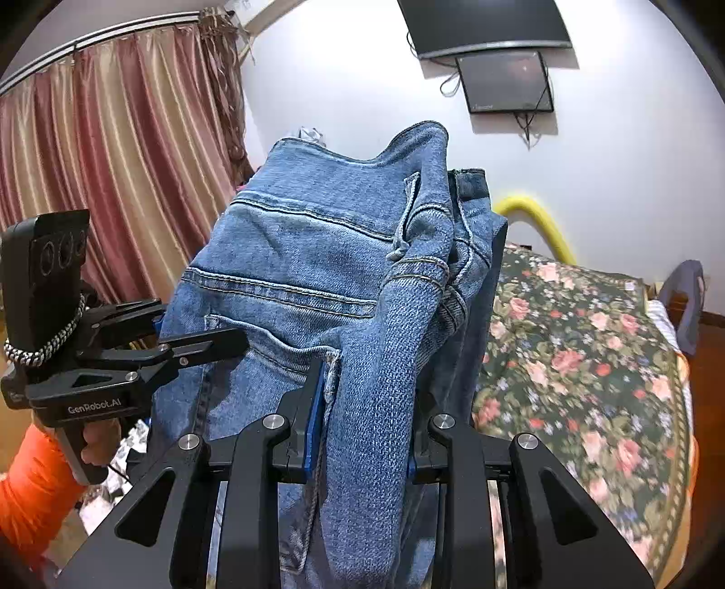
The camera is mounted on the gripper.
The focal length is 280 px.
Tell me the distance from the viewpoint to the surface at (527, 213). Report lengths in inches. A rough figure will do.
44

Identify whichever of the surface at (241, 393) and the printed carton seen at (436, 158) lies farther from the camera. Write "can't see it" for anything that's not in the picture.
can't see it

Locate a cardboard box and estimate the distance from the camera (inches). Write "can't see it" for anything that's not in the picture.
can't see it

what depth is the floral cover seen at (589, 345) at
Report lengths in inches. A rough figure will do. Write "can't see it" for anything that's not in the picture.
15

